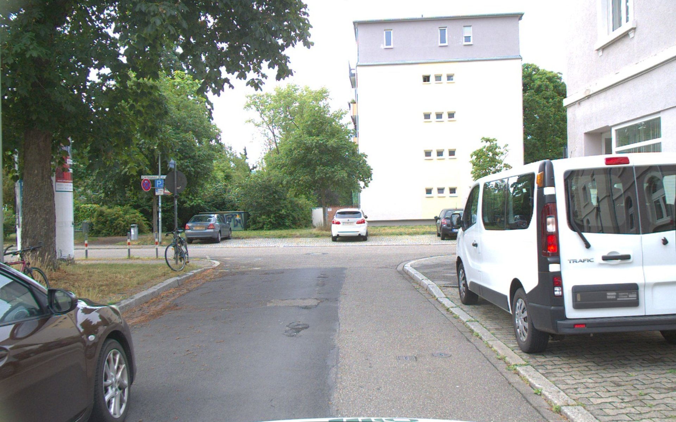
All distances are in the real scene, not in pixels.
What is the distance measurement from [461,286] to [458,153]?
3501 centimetres

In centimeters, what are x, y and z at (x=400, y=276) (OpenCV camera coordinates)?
(135, 157, 1349)

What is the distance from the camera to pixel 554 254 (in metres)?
5.29

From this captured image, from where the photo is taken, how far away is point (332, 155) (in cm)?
3313

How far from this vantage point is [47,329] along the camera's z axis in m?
3.38

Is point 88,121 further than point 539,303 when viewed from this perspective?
Yes

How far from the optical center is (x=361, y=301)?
9844mm

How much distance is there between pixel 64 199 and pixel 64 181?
46cm

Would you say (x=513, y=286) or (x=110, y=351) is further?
(x=513, y=286)

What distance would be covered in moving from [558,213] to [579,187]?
1.26 ft

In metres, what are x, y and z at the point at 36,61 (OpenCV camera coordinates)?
(-5.05, -2.30, 9.35)

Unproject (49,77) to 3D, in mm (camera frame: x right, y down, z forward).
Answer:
(-5770, -2439, 11168)

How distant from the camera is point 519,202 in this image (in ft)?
21.3

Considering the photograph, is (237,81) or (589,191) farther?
(237,81)

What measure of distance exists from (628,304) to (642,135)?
29.1ft

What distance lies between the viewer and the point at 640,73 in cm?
1132

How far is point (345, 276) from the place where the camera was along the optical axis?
43.7ft

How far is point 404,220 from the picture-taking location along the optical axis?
4381 centimetres

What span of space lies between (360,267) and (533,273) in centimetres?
982

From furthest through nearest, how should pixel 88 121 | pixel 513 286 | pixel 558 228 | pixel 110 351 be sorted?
1. pixel 88 121
2. pixel 513 286
3. pixel 558 228
4. pixel 110 351

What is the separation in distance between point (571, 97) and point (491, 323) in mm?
8833

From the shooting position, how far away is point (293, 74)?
38.7 feet

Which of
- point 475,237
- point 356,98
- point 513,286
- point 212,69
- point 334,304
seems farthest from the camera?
point 356,98
